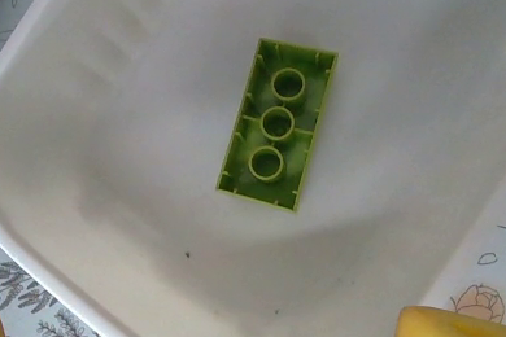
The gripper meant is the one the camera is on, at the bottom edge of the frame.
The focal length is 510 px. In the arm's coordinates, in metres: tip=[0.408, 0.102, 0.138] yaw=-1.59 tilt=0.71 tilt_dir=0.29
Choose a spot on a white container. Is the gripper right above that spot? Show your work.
White container: at (35, 222)
Spot straight below the gripper: (270, 294)
Error right in the image ~ -0.078 m
Error up in the image ~ 0.029 m
Image right, in the arm's axes = (cos(yaw), sin(yaw)) = (cos(-1.59), sin(-1.59)) = (-0.019, -1.000)
Image up, in the arm's axes = (-sin(yaw), cos(yaw)) = (1.000, -0.019)
Move = error right * image right + error up * image up = -0.078 * (-0.019, -1.000) + 0.029 * (1.000, -0.019) = (0.030, 0.077) m
New position = tip + move = (0.408, 0.102) + (0.030, 0.077) = (0.438, 0.179) m
Distance to move = sqrt(0.030**2 + 0.077**2) = 0.083 m
Lined up (within 0.02 m)? 0.083 >= 0.02, so no
